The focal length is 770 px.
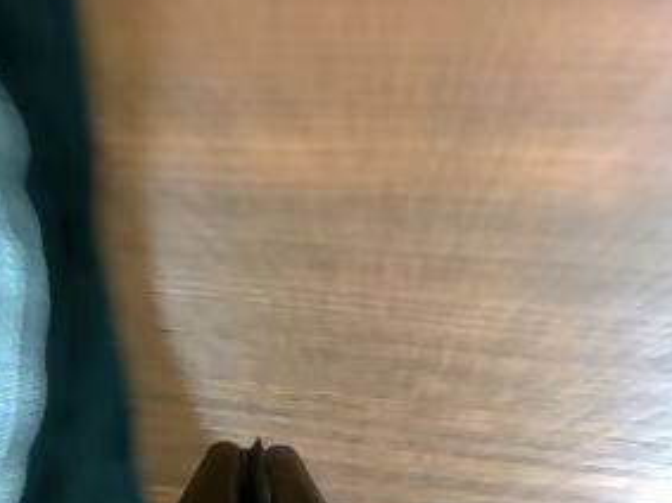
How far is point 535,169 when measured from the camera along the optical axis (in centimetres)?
17.8

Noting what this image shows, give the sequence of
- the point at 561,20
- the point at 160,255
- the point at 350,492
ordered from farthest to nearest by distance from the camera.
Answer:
the point at 350,492 > the point at 160,255 > the point at 561,20

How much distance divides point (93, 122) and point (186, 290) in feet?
0.154

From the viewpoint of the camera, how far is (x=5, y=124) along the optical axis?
0.571 ft

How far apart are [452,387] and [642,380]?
0.145 feet

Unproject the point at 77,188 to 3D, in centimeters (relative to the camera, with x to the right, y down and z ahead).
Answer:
(-6.3, -1.5, 18.0)

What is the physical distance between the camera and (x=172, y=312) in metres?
0.192

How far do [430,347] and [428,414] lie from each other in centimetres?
1.8

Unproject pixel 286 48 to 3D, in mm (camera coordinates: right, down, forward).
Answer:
(-11, -45, 169)

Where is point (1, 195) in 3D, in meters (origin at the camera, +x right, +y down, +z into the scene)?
(-0.081, -0.013, 0.178)

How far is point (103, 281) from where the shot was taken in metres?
0.188

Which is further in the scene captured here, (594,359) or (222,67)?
(594,359)

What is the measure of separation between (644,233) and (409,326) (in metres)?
0.057

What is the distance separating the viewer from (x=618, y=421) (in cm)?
19.8

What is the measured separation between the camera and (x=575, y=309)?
18.9 cm

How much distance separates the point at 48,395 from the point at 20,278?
0.032m

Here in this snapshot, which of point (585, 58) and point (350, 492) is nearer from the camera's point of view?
point (585, 58)

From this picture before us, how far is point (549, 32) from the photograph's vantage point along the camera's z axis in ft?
0.548

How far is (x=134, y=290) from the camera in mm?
190

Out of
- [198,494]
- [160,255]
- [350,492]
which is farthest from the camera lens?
[350,492]

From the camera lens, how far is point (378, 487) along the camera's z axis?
0.678 feet

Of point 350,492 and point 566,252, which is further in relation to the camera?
point 350,492
